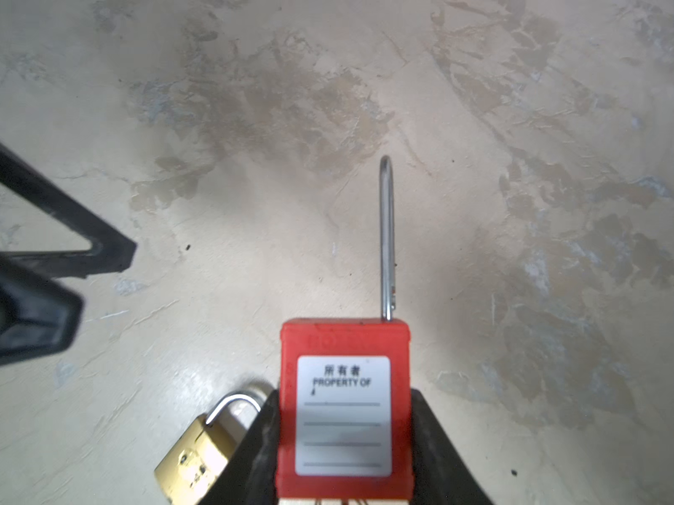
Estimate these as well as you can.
Query: Point to a red padlock.
Result: (343, 410)
Query: How far off is the brass padlock from whoever took this picture?
Result: 6.9 in
Query: Point (159, 133) from point (464, 299), distance?
Result: 10.8 in
